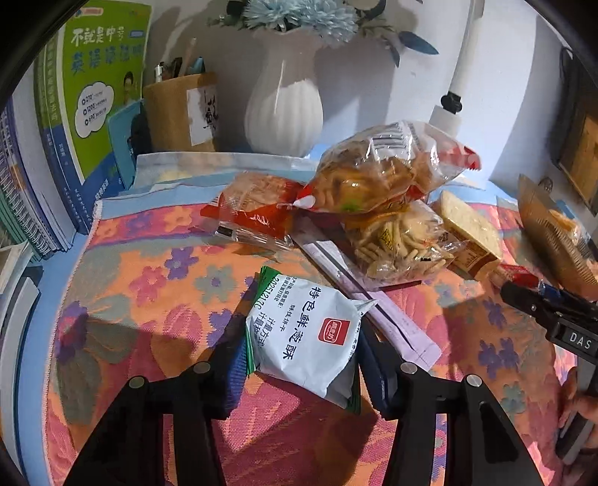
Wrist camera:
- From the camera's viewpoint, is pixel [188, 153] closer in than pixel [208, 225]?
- no
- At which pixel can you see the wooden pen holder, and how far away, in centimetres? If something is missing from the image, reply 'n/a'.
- [179, 112], 17.8 cm
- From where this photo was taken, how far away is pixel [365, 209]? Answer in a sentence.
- Relative to the camera, pixel [365, 209] sits at a depth of 12.6 cm.
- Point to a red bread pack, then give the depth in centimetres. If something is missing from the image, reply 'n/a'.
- [257, 209], 13.9 cm
